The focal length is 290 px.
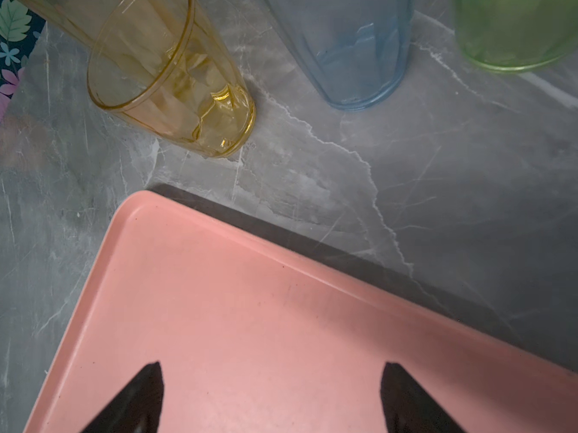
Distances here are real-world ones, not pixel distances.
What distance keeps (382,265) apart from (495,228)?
2.26 inches

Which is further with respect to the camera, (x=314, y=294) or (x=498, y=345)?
(x=314, y=294)

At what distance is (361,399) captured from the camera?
157 mm

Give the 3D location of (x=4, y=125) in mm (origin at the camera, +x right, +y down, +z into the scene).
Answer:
(-447, -133, 419)

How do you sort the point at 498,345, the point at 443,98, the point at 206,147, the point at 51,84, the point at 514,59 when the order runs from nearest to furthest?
the point at 498,345
the point at 514,59
the point at 443,98
the point at 206,147
the point at 51,84

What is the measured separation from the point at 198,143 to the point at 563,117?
0.679 ft

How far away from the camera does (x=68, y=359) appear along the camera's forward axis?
0.790 feet

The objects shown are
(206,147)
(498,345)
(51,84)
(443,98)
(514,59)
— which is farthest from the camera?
(51,84)

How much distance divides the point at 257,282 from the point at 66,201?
0.263m

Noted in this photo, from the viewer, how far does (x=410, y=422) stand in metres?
0.078

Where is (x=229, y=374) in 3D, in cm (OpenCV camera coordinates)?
(-3.9, 9.6, 18.7)

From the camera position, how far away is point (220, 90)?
0.589 feet

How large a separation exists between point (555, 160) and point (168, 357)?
0.843 ft

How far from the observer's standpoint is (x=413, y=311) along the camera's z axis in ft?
0.494

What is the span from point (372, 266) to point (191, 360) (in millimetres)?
137

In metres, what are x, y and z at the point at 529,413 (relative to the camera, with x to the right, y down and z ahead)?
(0.102, 0.079, 0.132)

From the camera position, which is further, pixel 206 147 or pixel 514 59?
pixel 206 147

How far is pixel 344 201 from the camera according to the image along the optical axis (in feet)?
0.615

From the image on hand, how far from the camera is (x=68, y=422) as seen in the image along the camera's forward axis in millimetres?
228

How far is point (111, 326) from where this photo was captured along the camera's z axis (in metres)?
0.234

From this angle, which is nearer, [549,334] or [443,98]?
[549,334]

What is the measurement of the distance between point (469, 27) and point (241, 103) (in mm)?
137

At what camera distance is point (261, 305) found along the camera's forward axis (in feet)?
0.620
